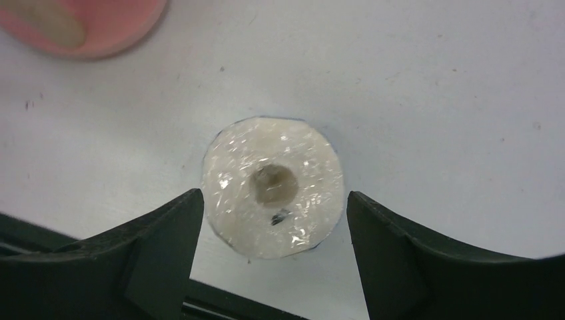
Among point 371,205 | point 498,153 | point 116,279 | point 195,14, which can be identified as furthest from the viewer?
point 498,153

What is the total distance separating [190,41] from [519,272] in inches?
13.32

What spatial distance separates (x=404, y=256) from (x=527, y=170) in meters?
0.393

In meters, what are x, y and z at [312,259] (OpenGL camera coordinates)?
(0.036, -0.112, -0.324)

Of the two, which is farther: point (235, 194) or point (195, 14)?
point (195, 14)

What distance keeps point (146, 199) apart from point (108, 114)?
98mm

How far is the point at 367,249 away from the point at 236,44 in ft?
0.912

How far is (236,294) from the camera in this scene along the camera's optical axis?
312 millimetres

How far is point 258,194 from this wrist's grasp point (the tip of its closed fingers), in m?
0.066

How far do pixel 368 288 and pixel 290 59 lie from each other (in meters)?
0.273

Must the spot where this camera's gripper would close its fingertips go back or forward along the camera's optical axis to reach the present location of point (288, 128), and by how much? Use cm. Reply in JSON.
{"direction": "forward", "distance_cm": 7.2}

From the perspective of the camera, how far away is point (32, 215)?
0.290 metres

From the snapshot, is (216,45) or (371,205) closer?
(371,205)

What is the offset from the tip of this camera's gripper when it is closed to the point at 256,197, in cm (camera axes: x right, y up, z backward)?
(-1.4, -0.9, -6.4)

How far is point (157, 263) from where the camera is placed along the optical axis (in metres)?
0.092

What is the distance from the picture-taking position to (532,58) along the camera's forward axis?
14.56 inches

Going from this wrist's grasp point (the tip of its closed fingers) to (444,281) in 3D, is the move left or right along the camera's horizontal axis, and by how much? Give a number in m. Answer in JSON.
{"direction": "right", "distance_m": 0.039}

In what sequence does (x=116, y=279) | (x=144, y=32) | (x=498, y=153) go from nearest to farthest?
(x=116, y=279) → (x=144, y=32) → (x=498, y=153)

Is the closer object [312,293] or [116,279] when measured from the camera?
[116,279]

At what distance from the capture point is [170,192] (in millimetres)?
308

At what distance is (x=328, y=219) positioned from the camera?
223mm

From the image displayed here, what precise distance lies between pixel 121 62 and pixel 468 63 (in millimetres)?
409

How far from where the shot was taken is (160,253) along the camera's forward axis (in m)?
0.095

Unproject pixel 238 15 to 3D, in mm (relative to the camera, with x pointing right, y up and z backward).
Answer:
(-47, 163, -325)

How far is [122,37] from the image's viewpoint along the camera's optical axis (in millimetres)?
282

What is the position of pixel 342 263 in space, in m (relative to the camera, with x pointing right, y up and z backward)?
(0.070, -0.118, -0.327)

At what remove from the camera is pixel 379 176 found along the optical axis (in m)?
0.337
